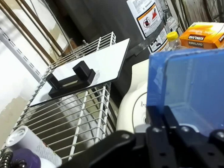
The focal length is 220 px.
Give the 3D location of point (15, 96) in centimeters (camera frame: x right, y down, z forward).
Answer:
(-30.4, 4.1, 70.1)

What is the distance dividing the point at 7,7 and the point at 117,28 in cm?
50.7

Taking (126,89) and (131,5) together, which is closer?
(131,5)

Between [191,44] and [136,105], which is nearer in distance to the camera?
[136,105]

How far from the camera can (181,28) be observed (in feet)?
7.081

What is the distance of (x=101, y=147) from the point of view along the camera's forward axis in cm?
10.9

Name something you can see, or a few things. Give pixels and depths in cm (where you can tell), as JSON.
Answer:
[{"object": "white board", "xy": [106, 62], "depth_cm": 60.6}, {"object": "light-blue measuring cup", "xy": [201, 88], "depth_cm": 15.6}, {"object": "bottom shelf", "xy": [82, 119]}, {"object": "white can", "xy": [34, 142], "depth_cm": 34.6}]

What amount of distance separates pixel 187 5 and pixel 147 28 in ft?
3.796

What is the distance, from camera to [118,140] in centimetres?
11.4

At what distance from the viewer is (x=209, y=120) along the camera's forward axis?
168mm

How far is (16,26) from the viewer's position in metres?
0.835

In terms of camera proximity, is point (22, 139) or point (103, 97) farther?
point (103, 97)

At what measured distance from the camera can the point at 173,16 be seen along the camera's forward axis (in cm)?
209.7

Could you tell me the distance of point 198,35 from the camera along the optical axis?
2.793 ft

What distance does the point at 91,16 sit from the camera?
113.7 cm

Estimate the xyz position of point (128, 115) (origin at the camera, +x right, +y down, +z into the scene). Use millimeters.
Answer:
(50, 97, 668)

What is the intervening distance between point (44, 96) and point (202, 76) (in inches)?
21.65

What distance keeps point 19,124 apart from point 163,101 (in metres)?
0.583
